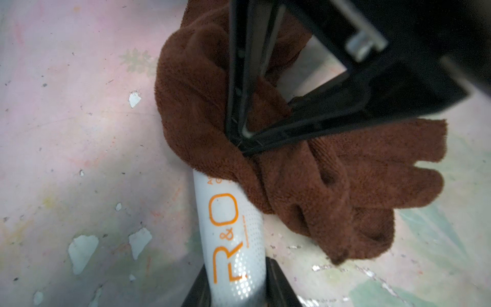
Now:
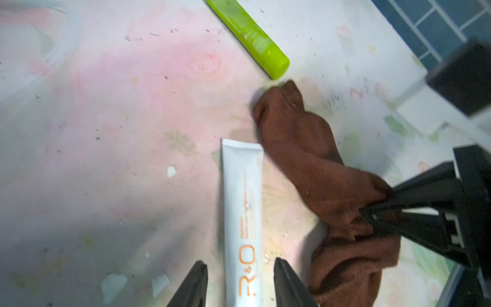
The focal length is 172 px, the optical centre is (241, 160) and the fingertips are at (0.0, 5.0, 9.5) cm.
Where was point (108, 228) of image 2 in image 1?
[68, 183]
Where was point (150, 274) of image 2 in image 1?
[125, 230]
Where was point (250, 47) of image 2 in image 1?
out of view
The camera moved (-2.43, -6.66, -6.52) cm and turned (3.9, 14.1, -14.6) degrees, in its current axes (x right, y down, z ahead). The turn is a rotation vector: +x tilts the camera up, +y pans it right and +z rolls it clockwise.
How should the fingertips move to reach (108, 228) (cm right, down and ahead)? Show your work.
Same point in image 1: (68, 183)
Lens distortion: small
Without the rotation = (68, 183) rotated by (-3.9, -14.1, 14.6) degrees = (-51, 137)
Disparity in x = -51 - 108 = -159 px
Pixels from centre = -51 - 241 = -292 px
Depth = (focal length * move right - pixels from centre * move ahead) / disparity = (172 * (-2.43) - (-292) * (-6.52)) / (-159) = (-417.96 - 1903.84) / (-159) = -2321.8 / (-159) = 14.6 cm
Right of the camera ~ -11.3 cm
Down from the camera ~ 5.4 cm
From the fingertips = (right, down, depth) - fingertips = (-11.3, 5.4, 14.6) - (0.0, 5.0, 9.5) = (-11.3, 0.4, 5.1) cm
Between the fingers? no
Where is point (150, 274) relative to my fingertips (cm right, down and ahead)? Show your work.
Same point in image 1: (125, 230)
Lens distortion: small
Without the rotation = (125, 230) rotated by (-3.9, -14.1, 14.6) degrees = (22, 217)
Disparity in x = 22 - 150 = -128 px
Pixels from centre = 22 - 241 = -219 px
Depth = (focal length * move right - pixels from centre * move ahead) / disparity = (172 * (-2.43) - (-219) * (-6.52)) / (-128) = (-417.96 - 1427.88) / (-128) = -1845.84 / (-128) = 14.4 cm
Right of the camera ~ -7.6 cm
Down from the camera ~ 8.9 cm
From the fingertips = (right, down, depth) - fingertips = (-7.6, 8.9, 14.4) - (0.0, 5.0, 9.5) = (-7.6, 3.9, 4.9) cm
Between the fingers? no
